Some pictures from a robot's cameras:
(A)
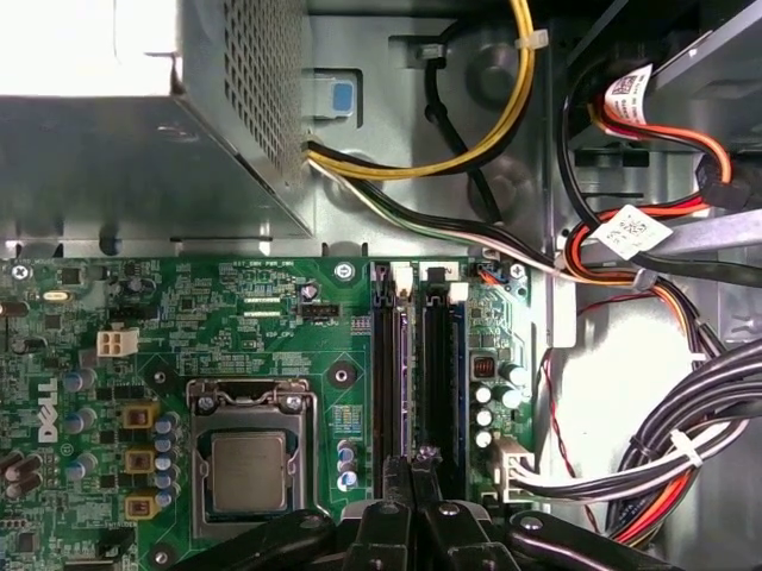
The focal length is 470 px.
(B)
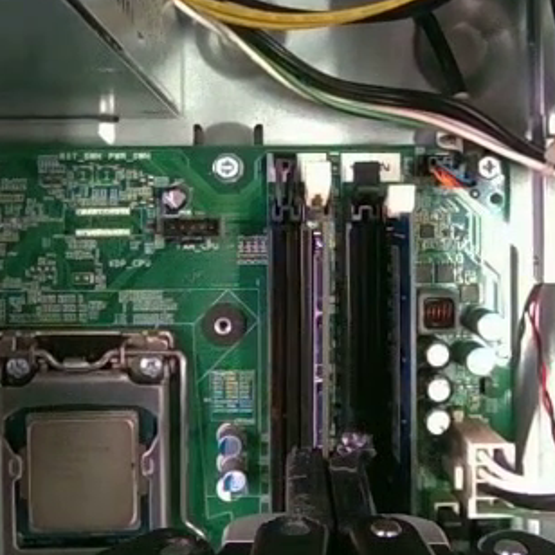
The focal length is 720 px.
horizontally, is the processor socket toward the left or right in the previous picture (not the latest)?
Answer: left
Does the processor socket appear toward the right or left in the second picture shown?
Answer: left
